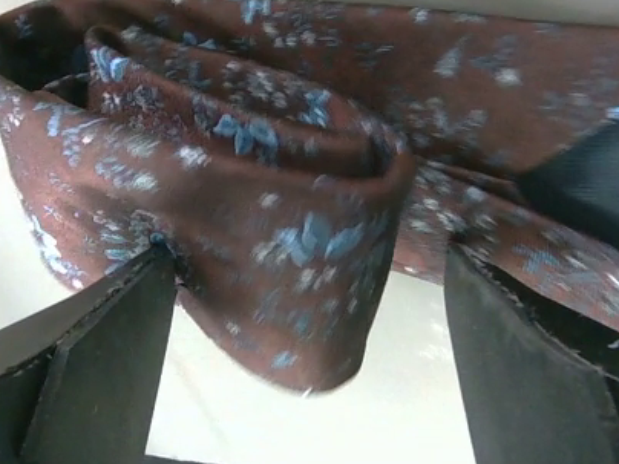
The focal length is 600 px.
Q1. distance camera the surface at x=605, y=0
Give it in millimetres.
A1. It's 115 millimetres away.

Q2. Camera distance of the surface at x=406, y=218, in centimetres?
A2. The surface at x=406, y=218 sits about 15.2 centimetres away.

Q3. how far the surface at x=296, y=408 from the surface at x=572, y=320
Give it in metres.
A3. Around 0.158 metres, point to point.

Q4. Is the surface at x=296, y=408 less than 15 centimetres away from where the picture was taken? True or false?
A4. False

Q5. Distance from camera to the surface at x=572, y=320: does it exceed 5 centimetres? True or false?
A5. True

